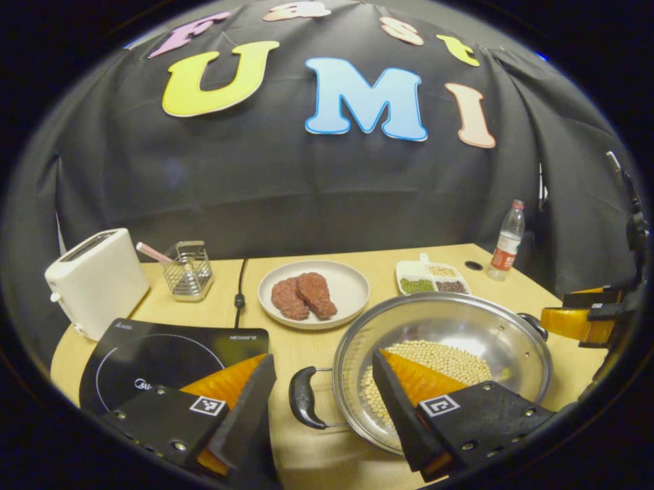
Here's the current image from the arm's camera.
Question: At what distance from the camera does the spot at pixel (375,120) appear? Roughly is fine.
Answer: Approx. 21 in.

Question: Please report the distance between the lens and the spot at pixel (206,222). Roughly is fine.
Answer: Approx. 22 in.

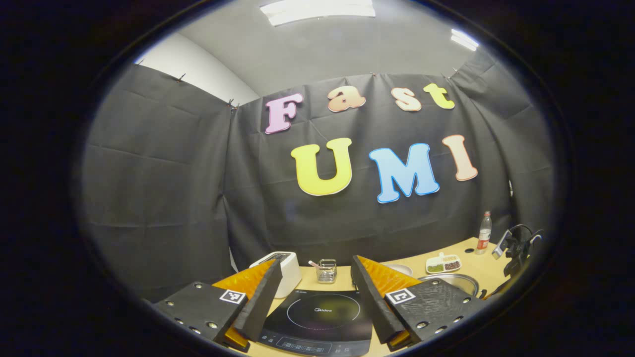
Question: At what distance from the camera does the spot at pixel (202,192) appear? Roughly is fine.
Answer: Approx. 33 in.

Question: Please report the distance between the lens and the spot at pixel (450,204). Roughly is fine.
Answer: Approx. 27 in.

